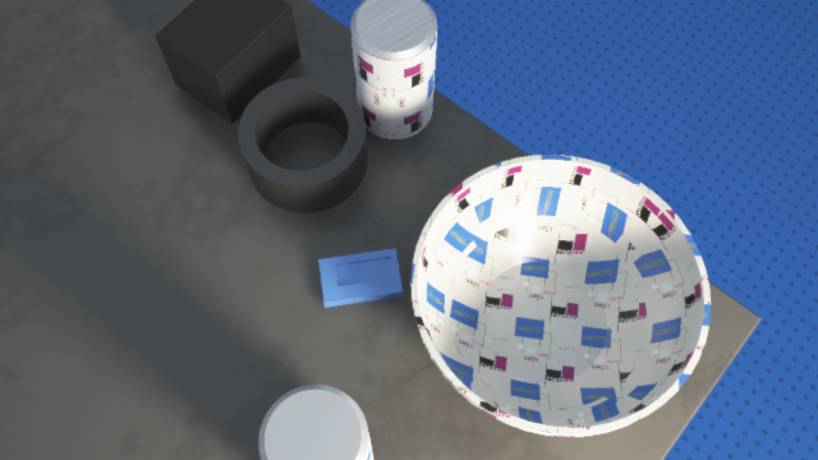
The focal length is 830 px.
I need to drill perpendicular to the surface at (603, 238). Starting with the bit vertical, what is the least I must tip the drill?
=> ~50 deg
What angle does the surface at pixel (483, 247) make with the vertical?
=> ~45 deg
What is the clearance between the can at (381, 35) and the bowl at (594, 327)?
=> ~9cm
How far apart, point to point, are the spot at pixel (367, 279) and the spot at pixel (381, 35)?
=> ~19cm
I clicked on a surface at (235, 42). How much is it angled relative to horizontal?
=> ~0 deg
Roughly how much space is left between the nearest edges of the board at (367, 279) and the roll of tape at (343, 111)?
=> ~5cm
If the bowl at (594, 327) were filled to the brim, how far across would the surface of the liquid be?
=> ~20cm
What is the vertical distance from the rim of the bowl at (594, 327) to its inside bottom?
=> ~8cm
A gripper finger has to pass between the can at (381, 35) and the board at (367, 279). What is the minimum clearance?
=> ~10cm
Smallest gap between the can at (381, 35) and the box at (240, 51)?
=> ~7cm
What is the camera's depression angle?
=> ~65 deg
